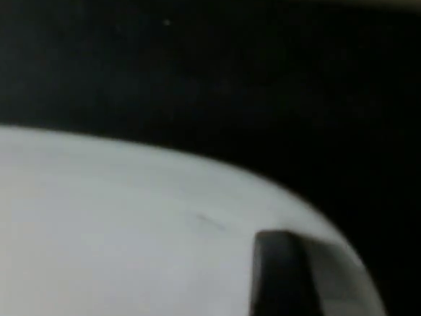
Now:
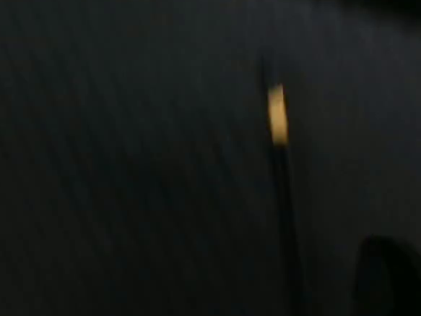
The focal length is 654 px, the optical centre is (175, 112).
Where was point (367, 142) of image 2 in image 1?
out of view
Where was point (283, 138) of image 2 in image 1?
out of view
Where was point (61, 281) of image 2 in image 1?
out of view
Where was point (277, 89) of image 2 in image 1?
out of view
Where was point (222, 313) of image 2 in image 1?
out of view
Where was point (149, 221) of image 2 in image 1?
out of view
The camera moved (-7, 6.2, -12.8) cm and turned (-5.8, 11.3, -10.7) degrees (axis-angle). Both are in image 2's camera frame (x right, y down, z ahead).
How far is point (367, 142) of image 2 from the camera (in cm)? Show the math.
In image 1: out of view, so can't triangulate
Depth by eye ≈ 27.8 cm
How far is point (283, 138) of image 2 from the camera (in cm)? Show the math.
In image 1: out of view, so can't triangulate
Depth by eye ≈ 28.1 cm
